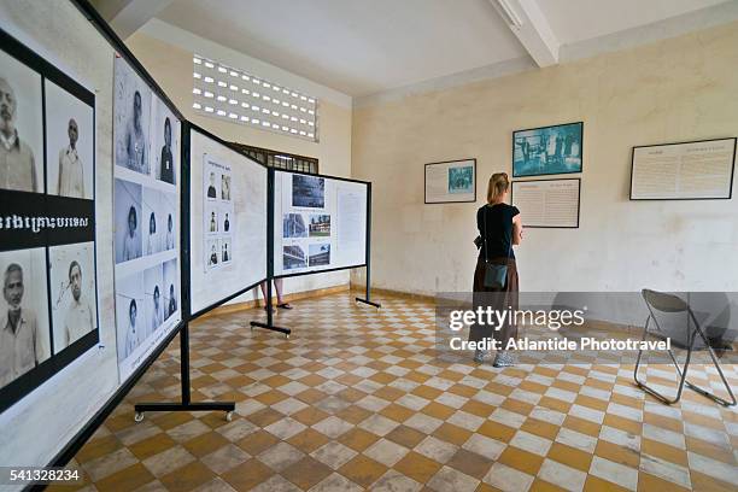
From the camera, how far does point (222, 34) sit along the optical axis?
180 inches

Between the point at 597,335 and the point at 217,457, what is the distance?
13.7 ft

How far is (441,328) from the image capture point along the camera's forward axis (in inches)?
180

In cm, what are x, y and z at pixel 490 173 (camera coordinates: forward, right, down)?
(534, 173, -104)

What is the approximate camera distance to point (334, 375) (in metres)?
3.07

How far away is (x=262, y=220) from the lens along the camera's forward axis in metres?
3.66

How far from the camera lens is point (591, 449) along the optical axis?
2090 mm

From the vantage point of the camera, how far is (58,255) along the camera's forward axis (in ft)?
2.82

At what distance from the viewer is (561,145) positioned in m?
4.70

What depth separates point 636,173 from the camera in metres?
4.21

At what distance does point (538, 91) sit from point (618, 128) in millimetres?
1094

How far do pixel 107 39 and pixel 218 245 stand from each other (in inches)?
63.8

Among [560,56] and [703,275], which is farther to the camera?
[560,56]

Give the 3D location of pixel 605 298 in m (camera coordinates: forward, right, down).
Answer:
(4.52, 2.86, 0.63)

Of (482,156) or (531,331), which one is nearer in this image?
(531,331)

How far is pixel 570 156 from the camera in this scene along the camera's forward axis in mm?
4637

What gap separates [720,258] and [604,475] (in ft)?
10.8

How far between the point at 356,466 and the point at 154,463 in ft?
3.38

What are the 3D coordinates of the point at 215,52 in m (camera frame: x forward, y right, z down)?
(4.82, -1.98, -2.49)

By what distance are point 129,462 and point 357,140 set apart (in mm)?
5869

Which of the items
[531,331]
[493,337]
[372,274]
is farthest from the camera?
[372,274]

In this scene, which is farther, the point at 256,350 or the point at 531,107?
the point at 531,107

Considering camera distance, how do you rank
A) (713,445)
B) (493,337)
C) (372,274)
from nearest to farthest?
1. (713,445)
2. (493,337)
3. (372,274)
